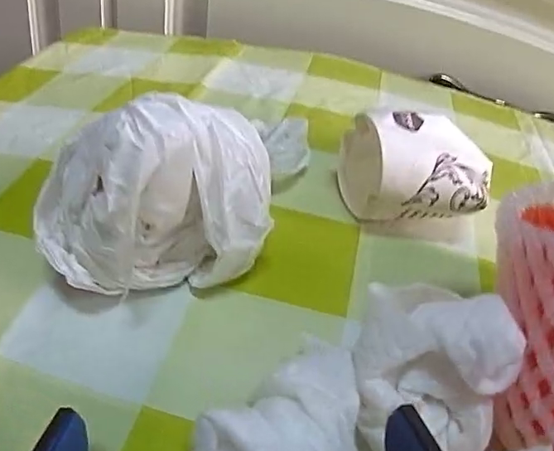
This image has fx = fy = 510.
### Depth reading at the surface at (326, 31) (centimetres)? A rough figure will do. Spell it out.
forty-two centimetres

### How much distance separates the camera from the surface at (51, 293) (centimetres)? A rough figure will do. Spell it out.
eighteen centimetres

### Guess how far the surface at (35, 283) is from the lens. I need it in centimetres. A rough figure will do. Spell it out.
eighteen centimetres

